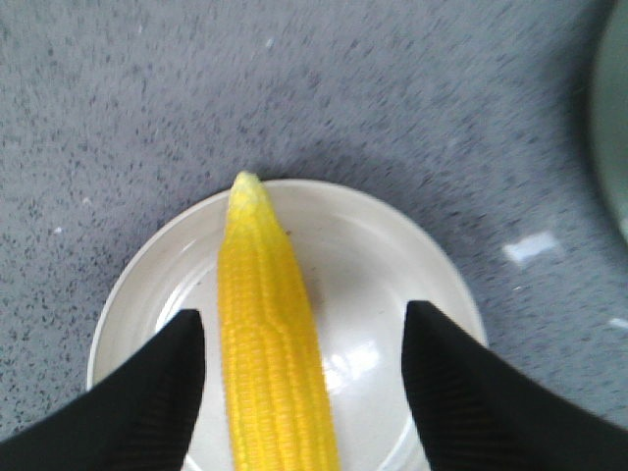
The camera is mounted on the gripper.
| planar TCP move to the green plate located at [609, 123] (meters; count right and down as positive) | [0.146, -0.029] |
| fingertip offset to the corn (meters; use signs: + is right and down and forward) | [-0.009, 0.078, 0.063] |
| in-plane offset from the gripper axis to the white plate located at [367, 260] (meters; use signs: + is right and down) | [0.037, 0.046] |
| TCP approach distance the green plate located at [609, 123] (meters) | 0.125 |
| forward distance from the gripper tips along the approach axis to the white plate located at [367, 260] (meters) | 0.133 |
